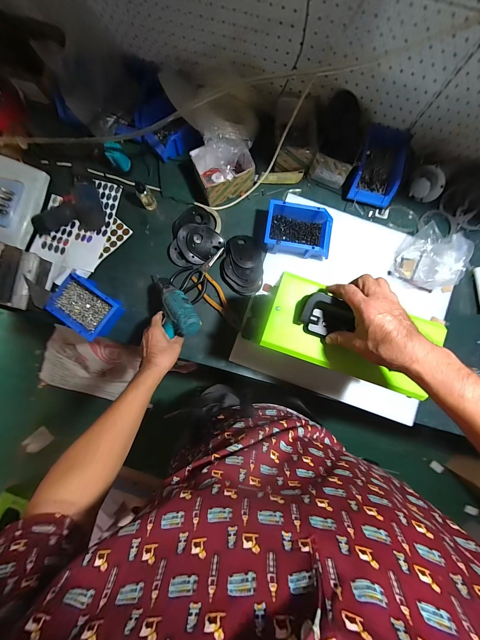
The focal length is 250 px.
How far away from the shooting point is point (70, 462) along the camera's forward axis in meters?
0.34

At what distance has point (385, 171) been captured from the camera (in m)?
0.70

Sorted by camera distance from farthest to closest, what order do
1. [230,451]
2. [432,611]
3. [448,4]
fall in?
[448,4], [230,451], [432,611]

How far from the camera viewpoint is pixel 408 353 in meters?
0.31

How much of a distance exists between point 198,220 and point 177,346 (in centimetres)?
37.5

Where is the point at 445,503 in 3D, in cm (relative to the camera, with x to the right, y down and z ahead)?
(110.7, 98.5, 135.5)

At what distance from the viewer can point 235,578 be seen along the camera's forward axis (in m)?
0.17

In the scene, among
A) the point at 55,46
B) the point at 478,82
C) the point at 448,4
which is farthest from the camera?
the point at 55,46

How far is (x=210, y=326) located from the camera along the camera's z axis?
70.3 centimetres

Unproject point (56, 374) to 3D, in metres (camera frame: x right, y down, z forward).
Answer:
(-0.874, 0.261, 1.202)

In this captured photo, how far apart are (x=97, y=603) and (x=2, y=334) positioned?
168.7 centimetres

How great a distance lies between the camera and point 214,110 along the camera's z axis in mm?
599

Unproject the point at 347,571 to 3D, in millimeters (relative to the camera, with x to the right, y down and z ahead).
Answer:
(72, 168, 168)

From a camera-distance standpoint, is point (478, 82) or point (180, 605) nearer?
point (180, 605)

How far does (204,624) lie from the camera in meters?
0.15

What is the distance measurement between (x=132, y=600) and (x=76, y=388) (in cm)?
127.3

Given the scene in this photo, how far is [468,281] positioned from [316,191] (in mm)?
504

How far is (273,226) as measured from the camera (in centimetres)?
68.7

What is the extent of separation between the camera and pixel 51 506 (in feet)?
0.98

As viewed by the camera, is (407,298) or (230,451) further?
(407,298)

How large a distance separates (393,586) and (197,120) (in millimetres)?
809

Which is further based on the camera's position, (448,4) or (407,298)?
(407,298)

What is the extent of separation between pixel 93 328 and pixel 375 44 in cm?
87.8
